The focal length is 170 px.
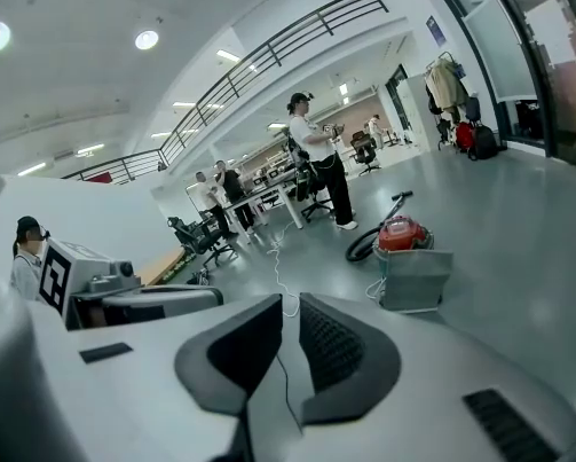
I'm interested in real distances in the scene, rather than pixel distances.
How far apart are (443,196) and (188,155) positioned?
6079mm

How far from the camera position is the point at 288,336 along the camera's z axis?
1.088m

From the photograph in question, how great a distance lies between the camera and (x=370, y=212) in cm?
199.4

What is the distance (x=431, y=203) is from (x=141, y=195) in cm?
518.3

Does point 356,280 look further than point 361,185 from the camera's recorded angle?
No

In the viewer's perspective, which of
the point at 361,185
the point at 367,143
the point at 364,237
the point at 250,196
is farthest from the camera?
the point at 367,143

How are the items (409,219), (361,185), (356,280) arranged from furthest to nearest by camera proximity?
(361,185)
(356,280)
(409,219)

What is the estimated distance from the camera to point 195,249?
2.734 meters

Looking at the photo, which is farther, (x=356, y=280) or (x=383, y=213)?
(x=383, y=213)

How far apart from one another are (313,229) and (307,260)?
68.7 cm

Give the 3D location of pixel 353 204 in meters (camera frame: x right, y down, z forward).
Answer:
(0.961, -0.375, 2.430)

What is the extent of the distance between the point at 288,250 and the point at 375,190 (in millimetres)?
1644

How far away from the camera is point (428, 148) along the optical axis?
9.480 feet

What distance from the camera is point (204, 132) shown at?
4009mm

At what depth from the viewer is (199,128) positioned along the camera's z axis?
4362mm

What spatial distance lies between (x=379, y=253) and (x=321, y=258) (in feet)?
2.833

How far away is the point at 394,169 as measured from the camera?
2.915 m

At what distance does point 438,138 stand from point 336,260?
11.961 ft

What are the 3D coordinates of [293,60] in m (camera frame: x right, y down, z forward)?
(0.116, -3.425, 2.524)

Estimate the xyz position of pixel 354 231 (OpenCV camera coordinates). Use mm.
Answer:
(725, 9, 1827)

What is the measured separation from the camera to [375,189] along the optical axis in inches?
99.11

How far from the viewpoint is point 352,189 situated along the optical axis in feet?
9.949
